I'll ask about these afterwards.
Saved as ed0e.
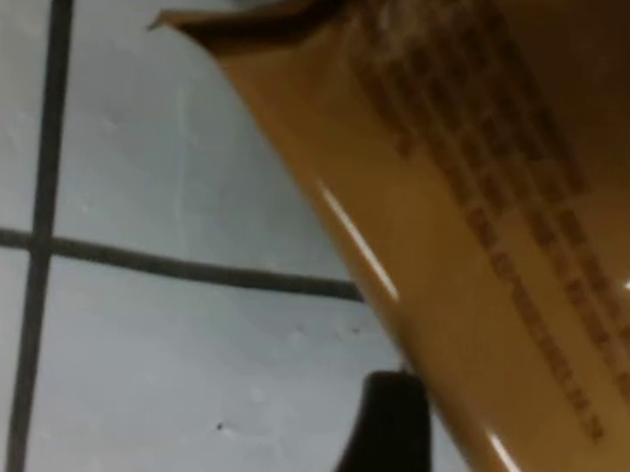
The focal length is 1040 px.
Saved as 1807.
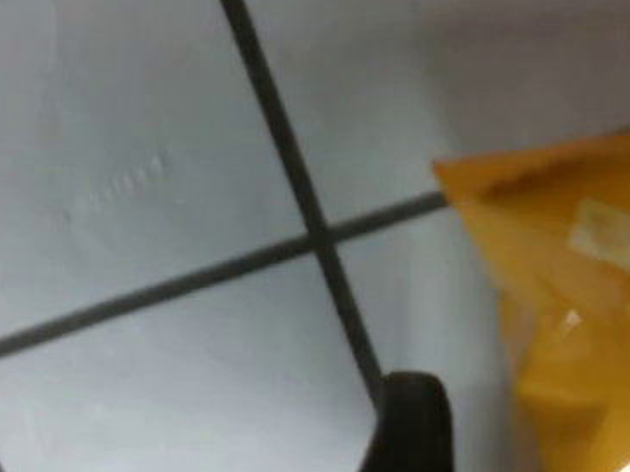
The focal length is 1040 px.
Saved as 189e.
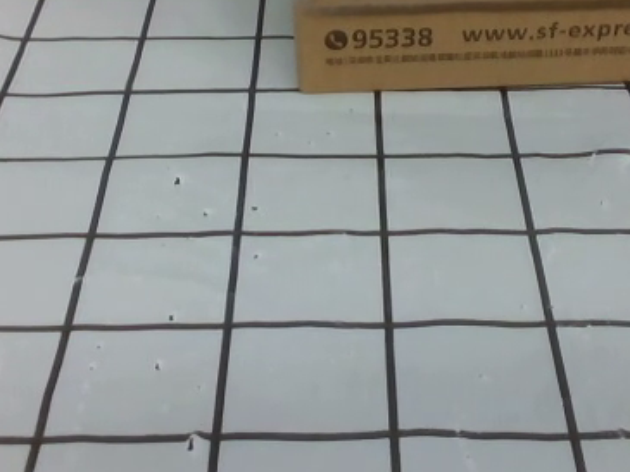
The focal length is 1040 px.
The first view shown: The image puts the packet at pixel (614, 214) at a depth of 0.128 meters.
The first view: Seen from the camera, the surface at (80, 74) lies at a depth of 0.135 meters.
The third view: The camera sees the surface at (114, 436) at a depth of 0.291 meters.
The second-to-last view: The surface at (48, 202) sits 0.132 meters from the camera.
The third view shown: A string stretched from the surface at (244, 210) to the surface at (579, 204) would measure 0.115 meters.
